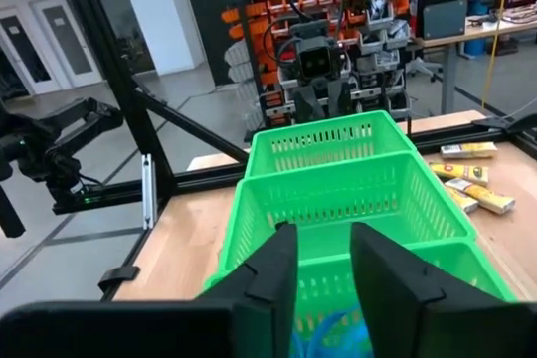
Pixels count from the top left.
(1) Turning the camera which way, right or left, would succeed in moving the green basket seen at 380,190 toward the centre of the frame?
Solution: Right
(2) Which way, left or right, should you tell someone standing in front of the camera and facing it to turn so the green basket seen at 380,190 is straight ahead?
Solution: Left
